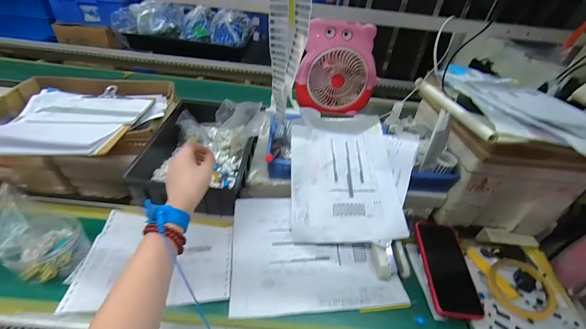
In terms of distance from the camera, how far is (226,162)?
1.961ft

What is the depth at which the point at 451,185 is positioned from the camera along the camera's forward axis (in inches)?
22.61

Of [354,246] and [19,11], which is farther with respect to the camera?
[19,11]

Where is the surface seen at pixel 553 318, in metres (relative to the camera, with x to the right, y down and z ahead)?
(0.427, 0.252, 0.430)

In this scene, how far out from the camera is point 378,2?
1.185m

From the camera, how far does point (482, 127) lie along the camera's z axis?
42.0cm

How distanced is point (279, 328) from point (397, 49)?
1.283 meters

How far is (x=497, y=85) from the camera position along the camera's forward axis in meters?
0.587

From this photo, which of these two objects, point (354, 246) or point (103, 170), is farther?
point (103, 170)

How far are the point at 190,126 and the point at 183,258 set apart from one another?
0.308m

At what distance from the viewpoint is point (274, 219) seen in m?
0.507

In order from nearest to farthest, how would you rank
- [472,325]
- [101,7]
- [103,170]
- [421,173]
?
[472,325] → [421,173] → [103,170] → [101,7]

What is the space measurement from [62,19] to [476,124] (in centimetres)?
209.4

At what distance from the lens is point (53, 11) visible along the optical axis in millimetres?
1474

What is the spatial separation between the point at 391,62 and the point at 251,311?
1295mm

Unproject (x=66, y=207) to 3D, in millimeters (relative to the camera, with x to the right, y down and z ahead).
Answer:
(-405, 77, 470)

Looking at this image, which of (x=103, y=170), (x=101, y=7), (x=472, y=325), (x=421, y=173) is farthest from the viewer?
(x=101, y=7)

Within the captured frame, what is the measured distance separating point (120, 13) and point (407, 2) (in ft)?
3.961

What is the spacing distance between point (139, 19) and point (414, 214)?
1.288 m

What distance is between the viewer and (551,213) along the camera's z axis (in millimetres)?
597

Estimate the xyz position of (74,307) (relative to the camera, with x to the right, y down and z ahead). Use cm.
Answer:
(-32.0, 21.0, 38.4)

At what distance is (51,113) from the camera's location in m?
0.586

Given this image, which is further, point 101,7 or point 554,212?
point 101,7
